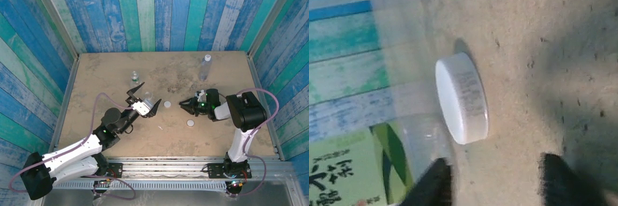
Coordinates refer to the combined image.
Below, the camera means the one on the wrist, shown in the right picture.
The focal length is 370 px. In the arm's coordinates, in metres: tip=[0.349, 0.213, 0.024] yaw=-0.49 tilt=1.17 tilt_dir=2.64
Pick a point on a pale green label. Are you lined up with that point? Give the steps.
Pale green label: at (314, 199)
Spot straight below the gripper: (541, 161)
Offset right in the image ≈ -0.109 m
Offset up in the image ≈ -0.095 m
Image right, in the arm's axes = (cos(yaw), sin(yaw)) = (cos(-0.49), sin(-0.49)) = (0.882, -0.471)
Image up, in the arm's axes = (-sin(yaw), cos(yaw)) = (0.471, 0.882)
Move = offset right × image right + offset up × image up = -0.109 × (0.882, -0.471) + (-0.095) × (0.471, 0.882) = (-0.141, -0.032) m
Target = tip + move = (0.349, 0.213) + (-0.141, -0.032) = (0.208, 0.181) m
Distance to move = √((-0.141)² + (-0.032)²) = 0.145 m
Lined up (within 0.02 m)? 0.145 ≥ 0.02, so no
